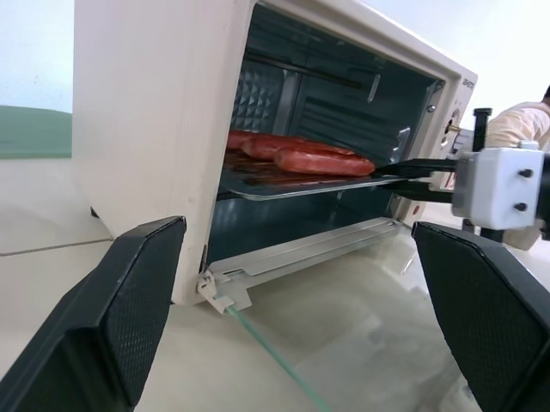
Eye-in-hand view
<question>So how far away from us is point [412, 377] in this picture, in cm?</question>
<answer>22.3</answer>
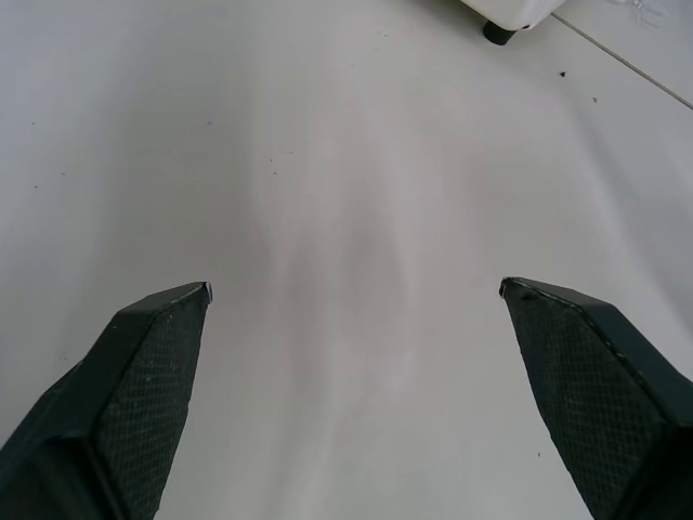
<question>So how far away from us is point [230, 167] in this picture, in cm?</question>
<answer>18.1</answer>
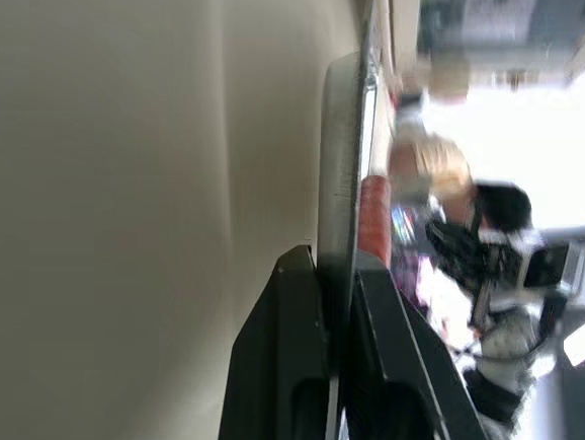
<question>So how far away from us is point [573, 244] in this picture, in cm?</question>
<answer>32.6</answer>
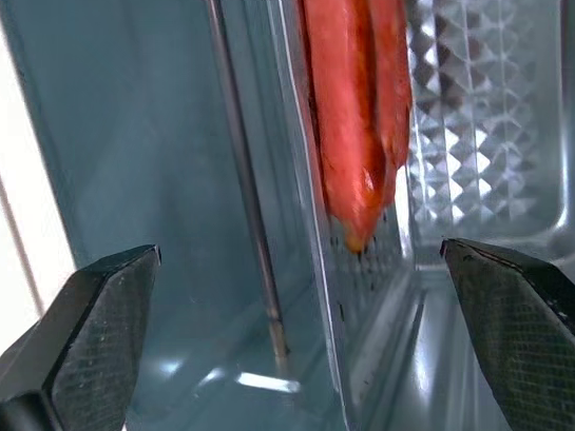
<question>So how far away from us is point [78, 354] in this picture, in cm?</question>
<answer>6.2</answer>
